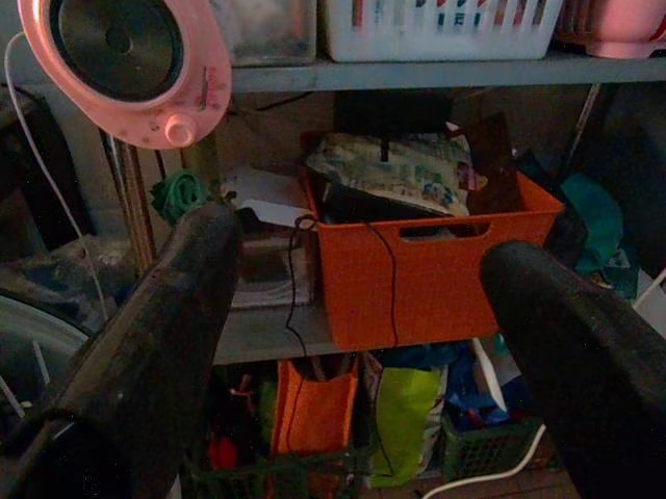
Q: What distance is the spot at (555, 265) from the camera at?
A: 84 millimetres or so.
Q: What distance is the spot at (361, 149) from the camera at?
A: 609 millimetres or so.
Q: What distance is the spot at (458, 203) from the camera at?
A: 550 millimetres or so.
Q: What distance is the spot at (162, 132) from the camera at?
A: 354 millimetres or so.
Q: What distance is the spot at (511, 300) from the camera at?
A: 90 millimetres or so.
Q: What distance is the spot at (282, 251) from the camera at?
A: 600 millimetres or so.
